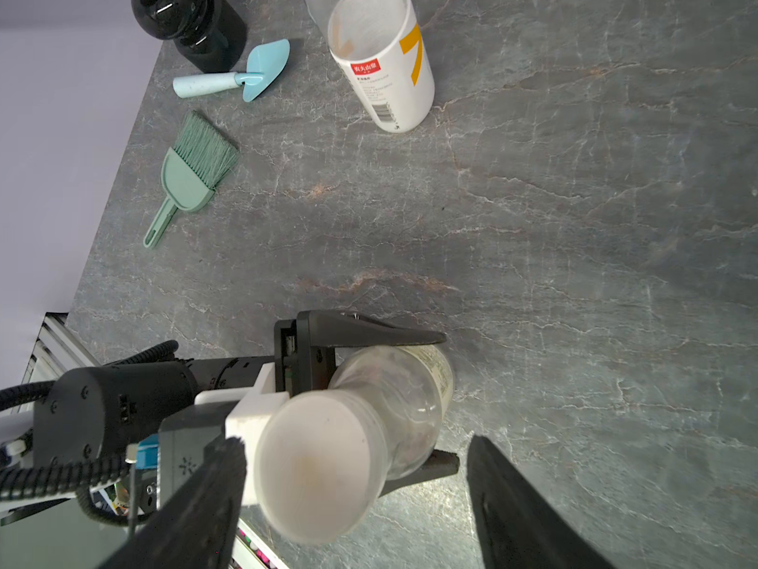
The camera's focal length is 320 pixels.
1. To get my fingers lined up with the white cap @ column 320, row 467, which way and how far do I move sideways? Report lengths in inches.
Something like 0.4 in left.
